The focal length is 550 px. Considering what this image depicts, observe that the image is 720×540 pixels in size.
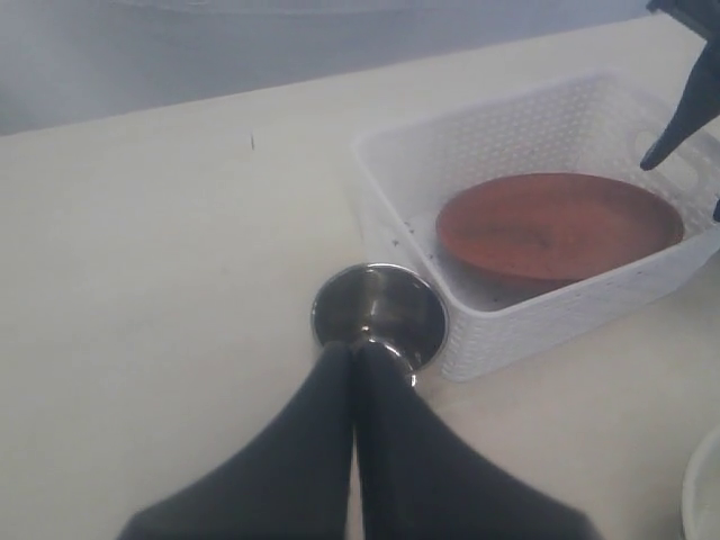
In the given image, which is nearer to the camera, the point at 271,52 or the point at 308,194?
the point at 308,194

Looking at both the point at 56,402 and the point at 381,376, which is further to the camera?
the point at 56,402

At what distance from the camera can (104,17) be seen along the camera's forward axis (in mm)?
541

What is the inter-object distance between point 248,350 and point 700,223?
30.7 centimetres

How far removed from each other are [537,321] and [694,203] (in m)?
0.164

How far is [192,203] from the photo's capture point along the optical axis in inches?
17.78

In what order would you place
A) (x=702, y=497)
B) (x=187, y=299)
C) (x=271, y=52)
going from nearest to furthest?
1. (x=702, y=497)
2. (x=187, y=299)
3. (x=271, y=52)

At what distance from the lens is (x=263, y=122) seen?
1.728 ft

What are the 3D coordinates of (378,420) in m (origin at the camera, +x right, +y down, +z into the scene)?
(0.003, 0.026, 0.081)

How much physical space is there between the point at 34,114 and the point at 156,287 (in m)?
0.306

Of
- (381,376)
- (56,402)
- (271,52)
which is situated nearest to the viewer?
(381,376)

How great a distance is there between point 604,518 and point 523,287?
128 mm

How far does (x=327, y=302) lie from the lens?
288 millimetres

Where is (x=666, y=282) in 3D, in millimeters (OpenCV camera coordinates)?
(194, 24, 352)

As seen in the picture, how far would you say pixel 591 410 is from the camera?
335mm

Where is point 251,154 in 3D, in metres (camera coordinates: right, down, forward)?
(-0.095, -0.081, 0.494)

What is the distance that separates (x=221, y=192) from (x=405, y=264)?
21.1cm

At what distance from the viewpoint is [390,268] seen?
294mm

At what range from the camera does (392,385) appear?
92 mm

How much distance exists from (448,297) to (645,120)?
0.764 feet

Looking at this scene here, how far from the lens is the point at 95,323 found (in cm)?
37.4

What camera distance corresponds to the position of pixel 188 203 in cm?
45.2

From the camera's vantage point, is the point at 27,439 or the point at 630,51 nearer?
the point at 27,439
